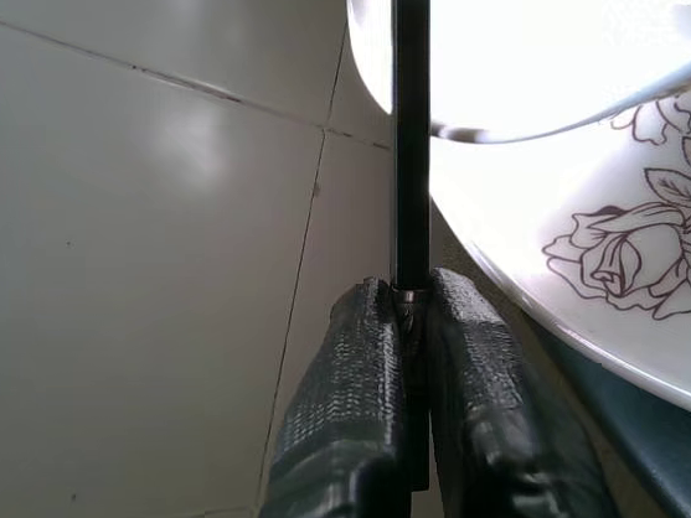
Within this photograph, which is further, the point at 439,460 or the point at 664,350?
the point at 664,350

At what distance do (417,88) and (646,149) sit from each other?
0.060 m

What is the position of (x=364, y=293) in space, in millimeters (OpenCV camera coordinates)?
(3, 6, 92)

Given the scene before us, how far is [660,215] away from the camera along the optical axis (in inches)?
4.23

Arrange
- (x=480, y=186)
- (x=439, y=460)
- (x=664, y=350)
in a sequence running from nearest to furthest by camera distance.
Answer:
(x=439, y=460) < (x=664, y=350) < (x=480, y=186)

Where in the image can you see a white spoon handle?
(663,78)

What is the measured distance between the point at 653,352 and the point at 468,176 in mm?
68

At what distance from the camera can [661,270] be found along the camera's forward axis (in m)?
0.102

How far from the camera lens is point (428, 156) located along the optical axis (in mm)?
98

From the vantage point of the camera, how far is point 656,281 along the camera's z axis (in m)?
0.101

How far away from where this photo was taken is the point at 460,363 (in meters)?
0.069

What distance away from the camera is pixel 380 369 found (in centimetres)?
6.6

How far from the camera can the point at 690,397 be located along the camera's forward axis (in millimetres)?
103

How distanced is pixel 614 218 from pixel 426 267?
0.047 meters

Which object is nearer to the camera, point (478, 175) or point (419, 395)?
point (419, 395)

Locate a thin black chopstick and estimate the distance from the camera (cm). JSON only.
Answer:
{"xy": [411, 114], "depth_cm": 9.4}

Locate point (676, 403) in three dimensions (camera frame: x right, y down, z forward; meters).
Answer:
(0.071, 0.031, 0.105)

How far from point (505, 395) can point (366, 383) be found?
0.056 feet

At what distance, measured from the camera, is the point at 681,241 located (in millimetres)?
103
